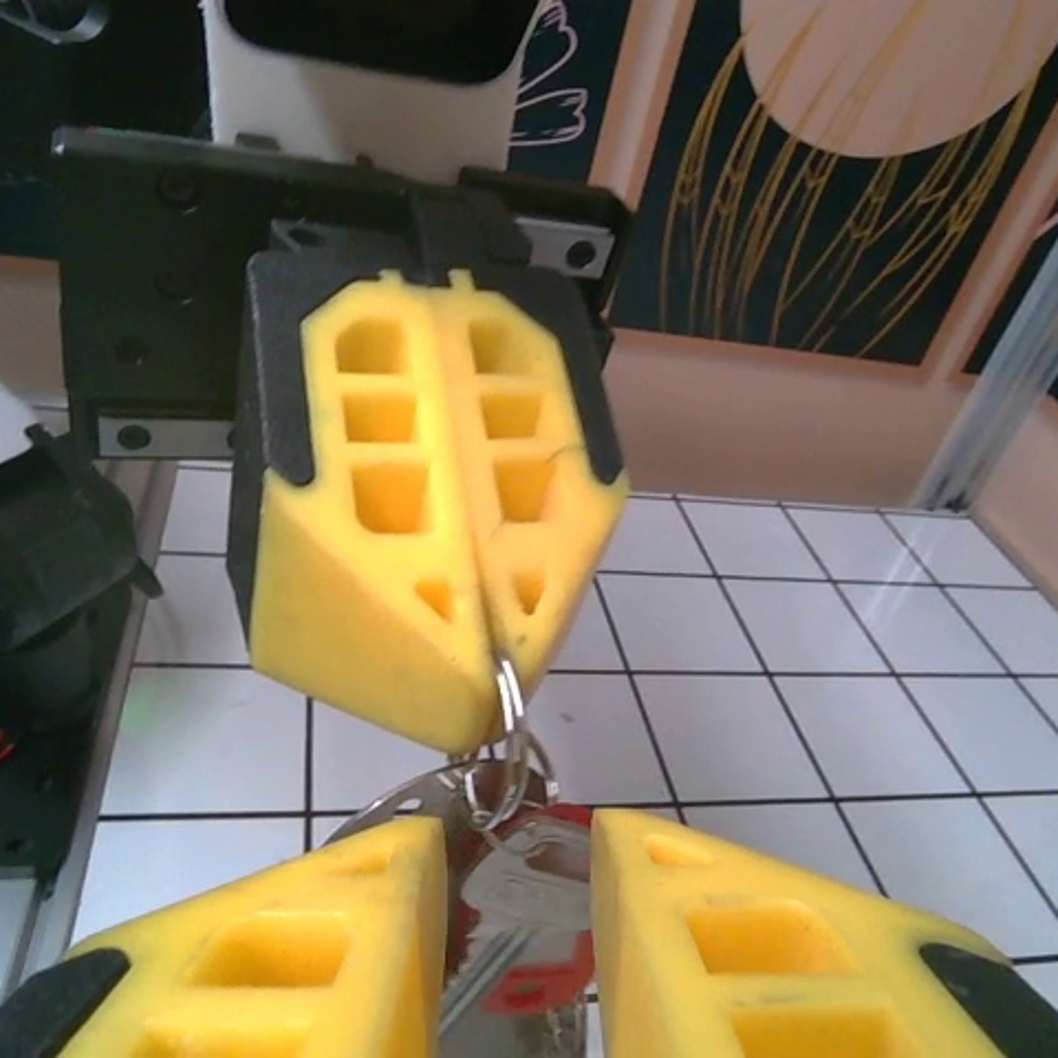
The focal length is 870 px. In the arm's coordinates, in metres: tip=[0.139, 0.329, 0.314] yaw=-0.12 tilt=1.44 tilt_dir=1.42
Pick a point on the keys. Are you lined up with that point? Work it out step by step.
Keys: at (503, 911)
Where the gripper would land if lowered vertically: below the picture
Error right in the picture ~ 0.003 m
Error up in the picture ~ 0.007 m
Picture right, in the arm's axes = (cos(yaw), sin(yaw)) = (cos(-0.12), sin(-0.12)) = (0.993, -0.120)
Picture up, in the arm's axes = (-sin(yaw), cos(yaw)) = (0.120, 0.993)
Move = error right * picture right + error up * picture up = 0.003 * (0.993, -0.120) + 0.007 * (0.120, 0.993) = (0.004, 0.007) m
Goal = tip + move = (0.139, 0.329) + (0.004, 0.007) = (0.143, 0.336) m
Distance to move = sqrt(0.004**2 + 0.007**2) = 0.008 m
Lined up (within 0.02 m)? 0.008 < 0.02, so yes
